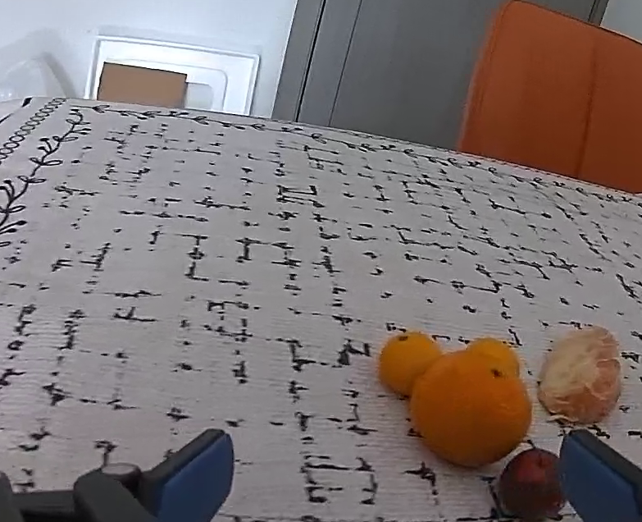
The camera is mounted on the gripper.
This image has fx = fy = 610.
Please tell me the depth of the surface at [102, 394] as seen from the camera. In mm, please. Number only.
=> 199
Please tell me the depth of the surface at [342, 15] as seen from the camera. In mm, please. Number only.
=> 1571
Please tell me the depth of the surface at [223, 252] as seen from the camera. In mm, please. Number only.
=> 294
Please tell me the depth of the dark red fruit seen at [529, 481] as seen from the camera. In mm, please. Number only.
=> 183
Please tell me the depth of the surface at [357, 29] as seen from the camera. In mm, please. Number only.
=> 1595
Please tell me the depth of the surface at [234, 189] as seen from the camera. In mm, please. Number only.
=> 363
